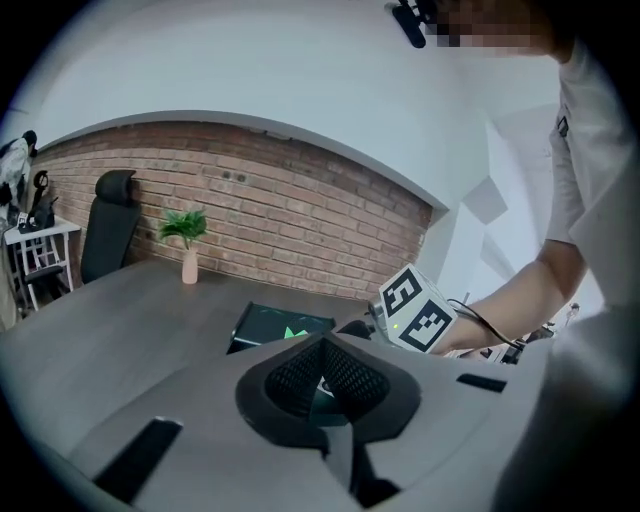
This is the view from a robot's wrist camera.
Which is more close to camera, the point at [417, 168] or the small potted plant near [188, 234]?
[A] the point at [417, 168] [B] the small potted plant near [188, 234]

[B]

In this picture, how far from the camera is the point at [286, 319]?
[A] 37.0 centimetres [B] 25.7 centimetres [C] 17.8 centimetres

[A]

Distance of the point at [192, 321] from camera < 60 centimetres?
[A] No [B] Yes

[B]

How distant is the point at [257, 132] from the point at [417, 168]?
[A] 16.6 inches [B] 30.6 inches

[B]

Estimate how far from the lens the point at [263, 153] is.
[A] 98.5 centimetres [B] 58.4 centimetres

[B]

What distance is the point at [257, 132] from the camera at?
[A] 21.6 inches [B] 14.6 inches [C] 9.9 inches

[A]

